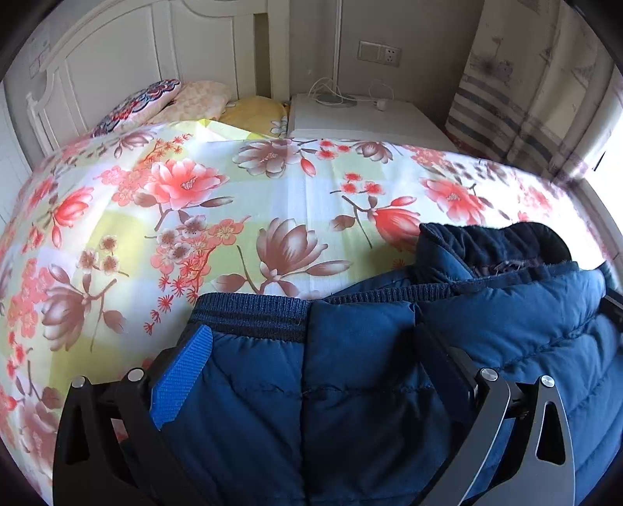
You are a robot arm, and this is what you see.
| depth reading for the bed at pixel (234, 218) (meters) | 0.202 |
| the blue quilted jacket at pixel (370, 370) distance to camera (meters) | 0.106 |
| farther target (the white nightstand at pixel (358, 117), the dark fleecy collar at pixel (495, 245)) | white nightstand |
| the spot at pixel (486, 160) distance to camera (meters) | 0.302 |
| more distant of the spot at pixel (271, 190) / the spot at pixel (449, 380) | spot at pixel (271, 190) |
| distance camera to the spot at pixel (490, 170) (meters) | 0.285 |
